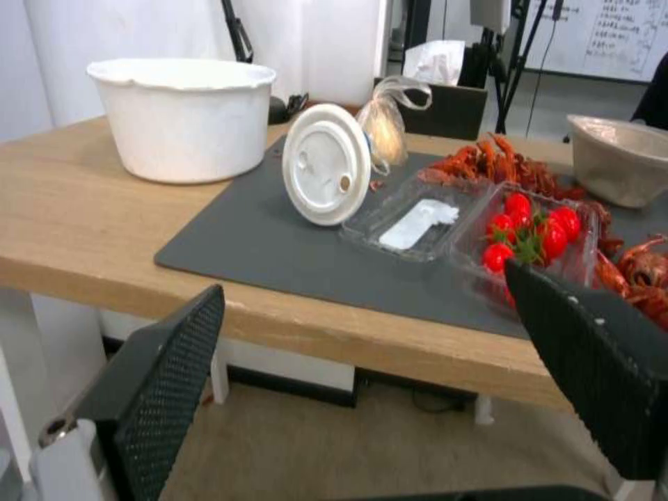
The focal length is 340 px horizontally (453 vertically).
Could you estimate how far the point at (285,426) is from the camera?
The point at (285,426) sits about 1.121 metres away.

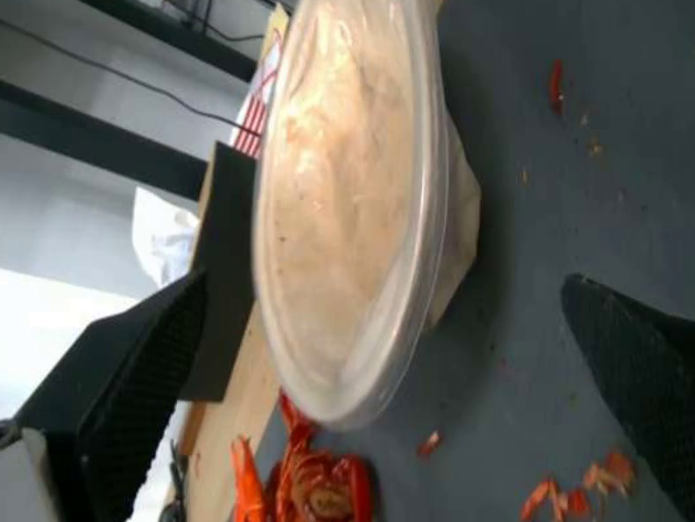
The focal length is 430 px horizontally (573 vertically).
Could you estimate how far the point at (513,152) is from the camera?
The point at (513,152) sits about 0.189 metres away.

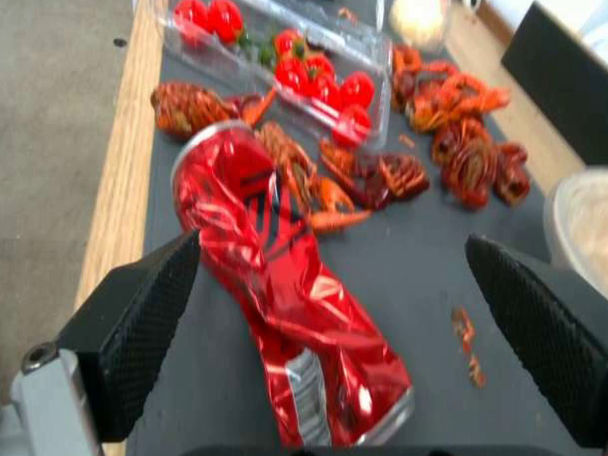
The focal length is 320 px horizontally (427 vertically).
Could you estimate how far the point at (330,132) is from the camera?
The point at (330,132) sits about 0.247 metres away.

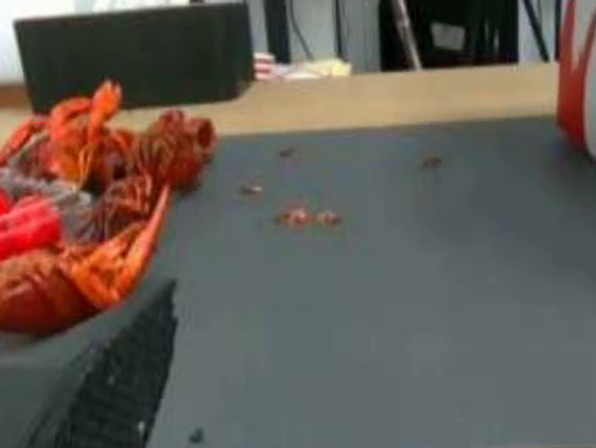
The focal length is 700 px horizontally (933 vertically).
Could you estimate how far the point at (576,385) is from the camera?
The point at (576,385) sits about 0.250 metres away.

